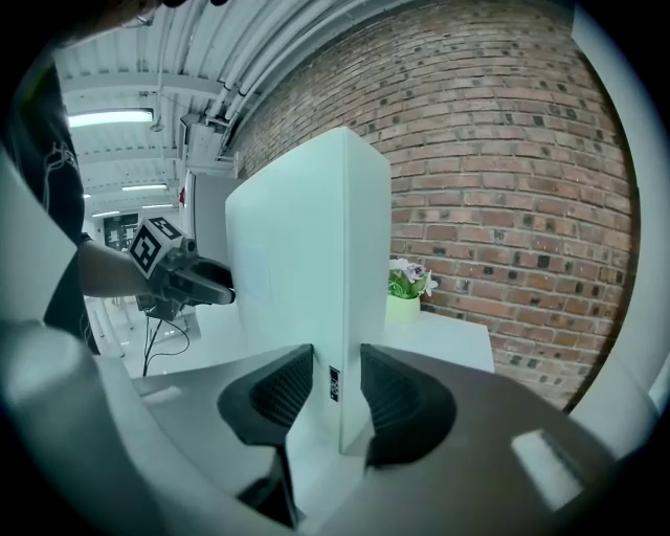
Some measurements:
From where the picture was taken, pixel (226,163) is about 57 in away.
Of the two, pixel (263,144) and pixel (464,290), the one nearest the camera is pixel (464,290).
Straight-line distance, pixel (226,163) to pixel (464,290): 93 in.
Depth-wise, of pixel (423,208) and pixel (315,217), the nearer is pixel (315,217).
Looking through the camera, pixel (436,161) is about 17 in away.
The camera is separated from pixel (416,130) by 18 in.
Measured point to point, pixel (416,130) and pixel (423,208) are 12 in apart.
